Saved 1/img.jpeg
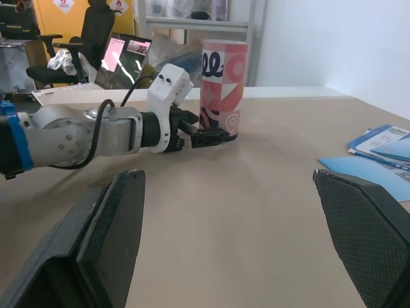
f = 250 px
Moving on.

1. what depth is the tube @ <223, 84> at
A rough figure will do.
Around 371 mm.
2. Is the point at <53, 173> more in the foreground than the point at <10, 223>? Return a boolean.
False
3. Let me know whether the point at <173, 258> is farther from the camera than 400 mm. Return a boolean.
False
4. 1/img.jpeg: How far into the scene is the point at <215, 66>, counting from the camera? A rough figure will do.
Around 365 mm.
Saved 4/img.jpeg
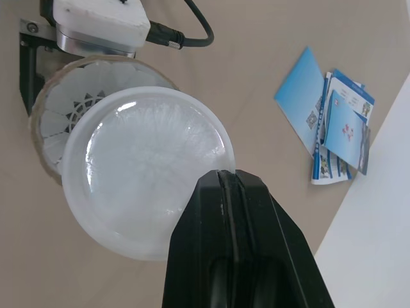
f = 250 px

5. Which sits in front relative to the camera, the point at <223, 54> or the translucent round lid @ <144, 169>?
The translucent round lid @ <144, 169>.
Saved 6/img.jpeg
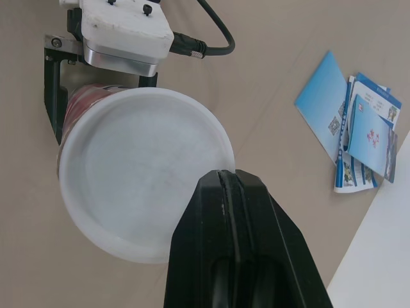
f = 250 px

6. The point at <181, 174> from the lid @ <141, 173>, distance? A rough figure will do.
Around 16 mm.
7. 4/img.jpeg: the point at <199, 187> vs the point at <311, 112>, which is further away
The point at <311, 112>.
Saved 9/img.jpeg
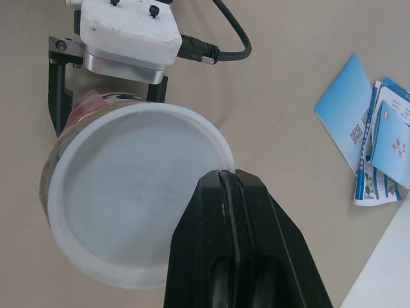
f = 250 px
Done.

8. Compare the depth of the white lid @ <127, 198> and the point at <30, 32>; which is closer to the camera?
The white lid @ <127, 198>.
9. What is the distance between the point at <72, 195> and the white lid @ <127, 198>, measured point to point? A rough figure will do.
Around 20 mm.
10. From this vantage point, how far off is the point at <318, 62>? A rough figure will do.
Around 322 mm.
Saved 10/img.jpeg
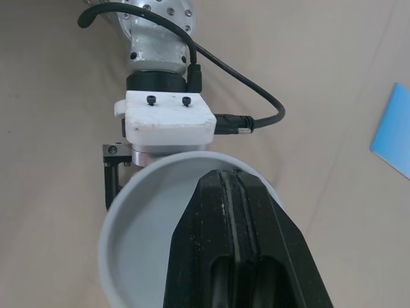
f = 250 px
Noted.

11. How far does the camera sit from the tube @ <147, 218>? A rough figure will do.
Around 95 mm.
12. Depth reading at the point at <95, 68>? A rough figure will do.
Around 226 mm.
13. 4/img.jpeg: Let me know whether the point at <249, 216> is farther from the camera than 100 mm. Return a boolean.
False
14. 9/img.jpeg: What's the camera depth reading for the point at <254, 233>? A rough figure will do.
Around 60 mm.
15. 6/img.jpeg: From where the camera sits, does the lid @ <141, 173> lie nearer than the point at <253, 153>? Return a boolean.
True
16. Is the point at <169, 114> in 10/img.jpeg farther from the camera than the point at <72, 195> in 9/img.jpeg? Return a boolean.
True
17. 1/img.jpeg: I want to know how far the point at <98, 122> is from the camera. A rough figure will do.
Around 284 mm.
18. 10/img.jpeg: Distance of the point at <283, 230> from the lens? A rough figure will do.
Around 65 mm.
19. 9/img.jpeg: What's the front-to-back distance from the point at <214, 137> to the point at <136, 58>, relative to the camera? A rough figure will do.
Around 25 mm.
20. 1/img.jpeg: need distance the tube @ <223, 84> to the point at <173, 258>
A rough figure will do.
Around 256 mm.
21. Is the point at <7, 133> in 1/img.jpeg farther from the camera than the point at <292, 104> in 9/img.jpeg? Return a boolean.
False
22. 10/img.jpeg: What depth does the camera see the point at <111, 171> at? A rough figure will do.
Around 192 mm.
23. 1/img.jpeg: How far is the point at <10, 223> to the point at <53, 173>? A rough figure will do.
Around 85 mm.
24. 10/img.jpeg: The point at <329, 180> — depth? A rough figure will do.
Around 280 mm.
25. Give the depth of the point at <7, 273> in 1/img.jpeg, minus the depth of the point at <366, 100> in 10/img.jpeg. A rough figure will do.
-126 mm.
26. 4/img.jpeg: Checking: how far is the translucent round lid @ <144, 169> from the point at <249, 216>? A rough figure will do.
Around 60 mm.
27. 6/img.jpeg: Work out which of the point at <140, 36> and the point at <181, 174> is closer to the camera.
The point at <181, 174>.
